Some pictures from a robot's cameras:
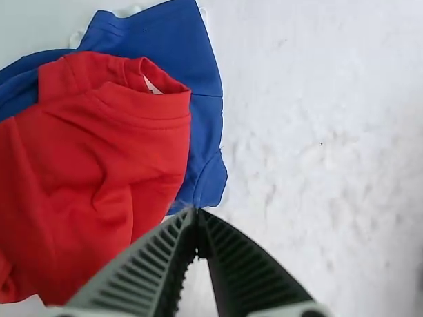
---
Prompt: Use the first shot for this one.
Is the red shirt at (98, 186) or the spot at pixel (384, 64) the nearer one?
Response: red shirt at (98, 186)

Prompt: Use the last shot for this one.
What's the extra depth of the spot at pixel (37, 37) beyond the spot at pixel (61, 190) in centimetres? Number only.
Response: 9.2

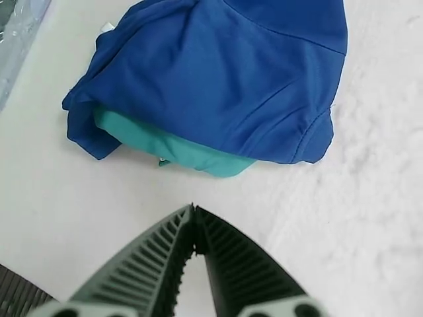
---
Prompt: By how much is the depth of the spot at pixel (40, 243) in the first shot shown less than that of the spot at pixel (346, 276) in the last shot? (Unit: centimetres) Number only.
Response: 3.7

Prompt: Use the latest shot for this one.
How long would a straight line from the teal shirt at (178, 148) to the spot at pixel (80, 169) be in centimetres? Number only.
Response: 13.5

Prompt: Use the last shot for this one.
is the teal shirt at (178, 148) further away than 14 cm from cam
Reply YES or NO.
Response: YES

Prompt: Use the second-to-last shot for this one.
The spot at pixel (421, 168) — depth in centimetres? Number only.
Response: 27.6

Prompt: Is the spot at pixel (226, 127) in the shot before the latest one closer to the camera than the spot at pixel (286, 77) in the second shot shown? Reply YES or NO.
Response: NO

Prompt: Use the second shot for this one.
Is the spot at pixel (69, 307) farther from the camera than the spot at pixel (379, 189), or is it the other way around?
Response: spot at pixel (379, 189)

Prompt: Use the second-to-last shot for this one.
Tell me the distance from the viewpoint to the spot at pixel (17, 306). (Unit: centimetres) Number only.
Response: 31.0

